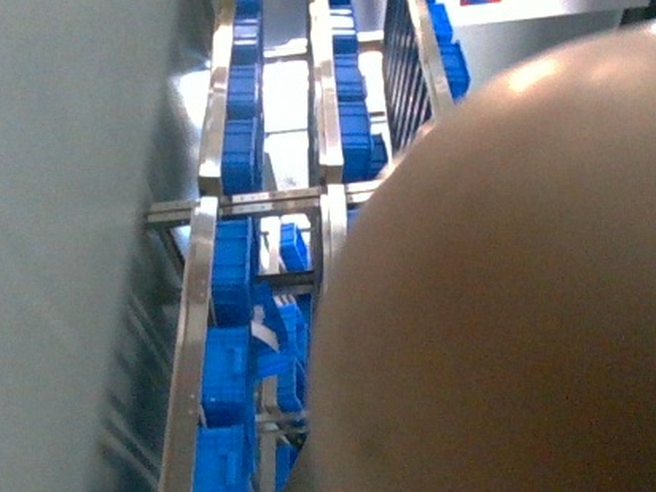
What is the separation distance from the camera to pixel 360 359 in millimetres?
75

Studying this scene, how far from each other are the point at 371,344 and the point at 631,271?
2.9cm

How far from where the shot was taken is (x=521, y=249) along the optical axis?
0.07 m

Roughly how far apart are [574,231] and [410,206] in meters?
0.02

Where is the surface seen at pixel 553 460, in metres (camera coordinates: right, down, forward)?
(0.022, 0.021, 0.061)

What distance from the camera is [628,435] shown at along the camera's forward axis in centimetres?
5.9

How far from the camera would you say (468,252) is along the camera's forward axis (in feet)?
0.22

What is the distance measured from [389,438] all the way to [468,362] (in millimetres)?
13

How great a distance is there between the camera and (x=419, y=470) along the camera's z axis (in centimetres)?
6.7

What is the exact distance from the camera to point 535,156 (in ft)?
0.23

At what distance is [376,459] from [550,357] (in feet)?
0.07

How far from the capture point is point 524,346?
0.06 m

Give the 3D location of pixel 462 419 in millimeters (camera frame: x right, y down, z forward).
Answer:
(14, 18, 65)

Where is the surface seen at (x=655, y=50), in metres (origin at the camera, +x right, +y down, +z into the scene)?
(0.038, -0.023, 0.073)

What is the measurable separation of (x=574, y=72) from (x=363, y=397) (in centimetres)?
4.6

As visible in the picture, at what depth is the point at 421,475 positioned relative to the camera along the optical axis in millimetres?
67

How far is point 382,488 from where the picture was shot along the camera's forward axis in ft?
0.23
